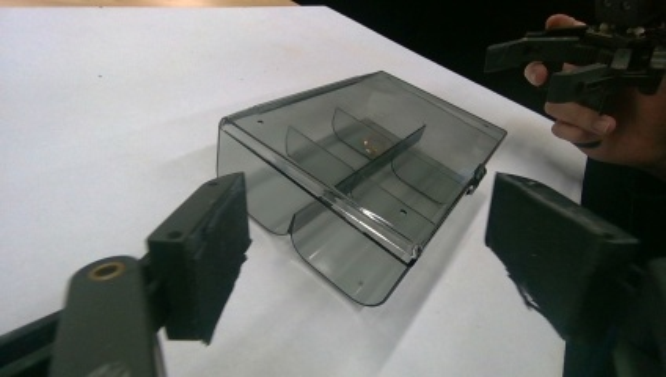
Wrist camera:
Prompt: Tell which is farther away: the box seen at [362, 176] or the surface at [647, 128]. Return JSON.
Response: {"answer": "surface at [647, 128]"}

Prompt: Give me the depth of the surface at [47, 82]. In cm, please. Return JSON.
Response: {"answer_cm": 23.7}

Prompt: quick q: the surface at [420, 99] under 61 centimeters from the cam? Return JSON.
Response: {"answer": true}

